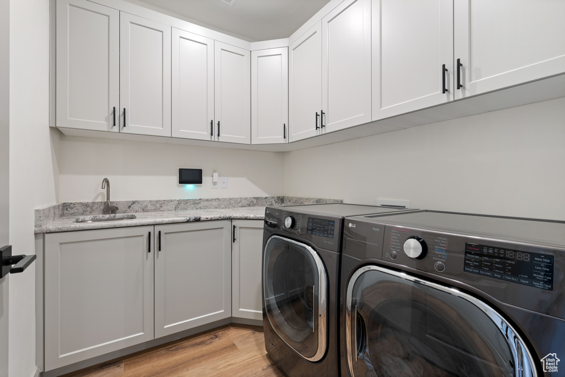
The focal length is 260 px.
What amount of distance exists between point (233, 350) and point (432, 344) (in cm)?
139

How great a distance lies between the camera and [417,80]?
129 cm

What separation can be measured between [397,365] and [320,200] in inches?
61.3

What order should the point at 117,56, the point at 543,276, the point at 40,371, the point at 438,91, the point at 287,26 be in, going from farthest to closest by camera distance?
the point at 287,26, the point at 117,56, the point at 40,371, the point at 438,91, the point at 543,276

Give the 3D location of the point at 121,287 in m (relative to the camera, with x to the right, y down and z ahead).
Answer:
(-1.03, 0.63, 1.66)

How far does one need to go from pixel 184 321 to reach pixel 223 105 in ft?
5.66

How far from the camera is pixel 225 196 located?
2.61 meters

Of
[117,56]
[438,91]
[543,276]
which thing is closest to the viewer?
[543,276]

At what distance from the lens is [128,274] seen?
5.51 feet

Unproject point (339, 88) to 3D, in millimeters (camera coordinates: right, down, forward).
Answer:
(381, -673, 1752)

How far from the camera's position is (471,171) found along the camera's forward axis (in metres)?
1.40

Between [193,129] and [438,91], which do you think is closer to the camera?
[438,91]

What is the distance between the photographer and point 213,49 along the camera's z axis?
86.4 inches

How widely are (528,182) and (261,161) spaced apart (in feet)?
6.99

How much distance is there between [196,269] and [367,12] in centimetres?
202

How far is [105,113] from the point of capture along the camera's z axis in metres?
1.81

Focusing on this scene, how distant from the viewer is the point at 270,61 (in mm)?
2311

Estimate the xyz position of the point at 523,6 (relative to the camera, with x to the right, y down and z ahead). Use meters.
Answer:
(0.88, -0.67, 0.95)

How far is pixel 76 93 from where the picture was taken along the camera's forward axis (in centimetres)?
173

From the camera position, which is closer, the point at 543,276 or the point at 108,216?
the point at 543,276

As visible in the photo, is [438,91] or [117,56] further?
[117,56]

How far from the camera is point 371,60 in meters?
1.51

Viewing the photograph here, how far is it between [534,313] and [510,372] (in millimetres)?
184
